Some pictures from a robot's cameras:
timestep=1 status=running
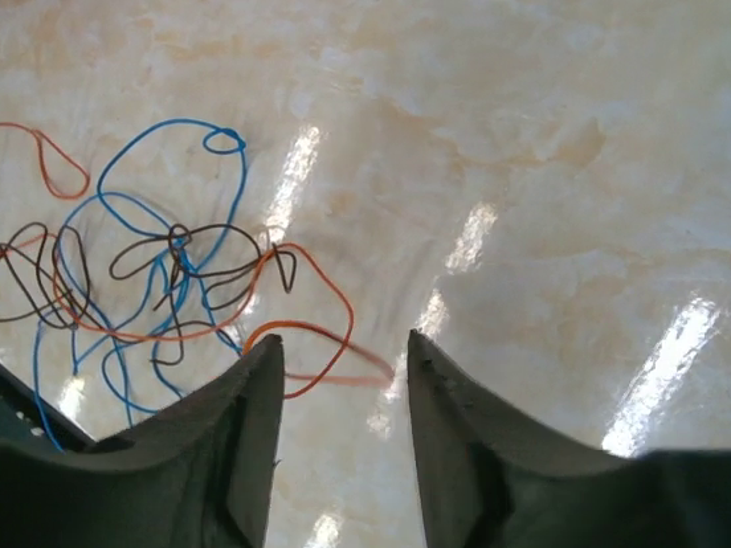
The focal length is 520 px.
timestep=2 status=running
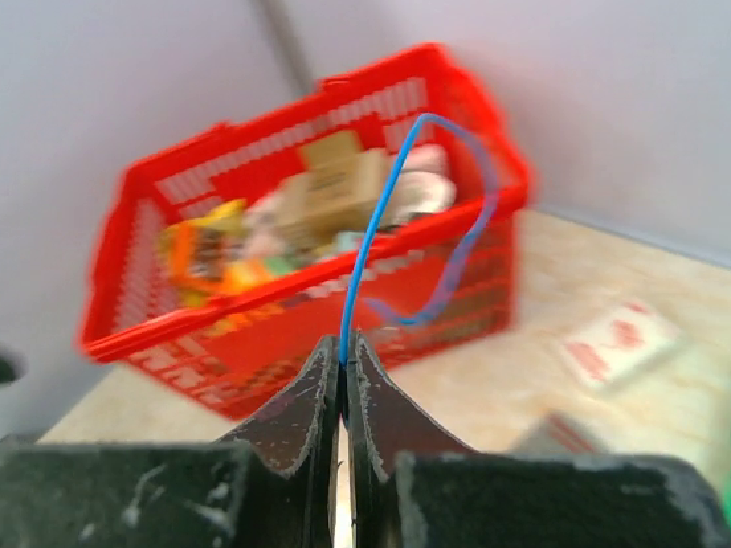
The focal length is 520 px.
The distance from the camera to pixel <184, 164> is 68.6 centimetres.
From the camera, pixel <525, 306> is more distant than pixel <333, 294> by 15.3 centimetres.
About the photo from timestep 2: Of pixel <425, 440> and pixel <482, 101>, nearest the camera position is pixel <425, 440>.
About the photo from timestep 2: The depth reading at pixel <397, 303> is 52.7 centimetres.
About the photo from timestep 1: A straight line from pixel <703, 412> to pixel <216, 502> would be 21.1 centimetres long.
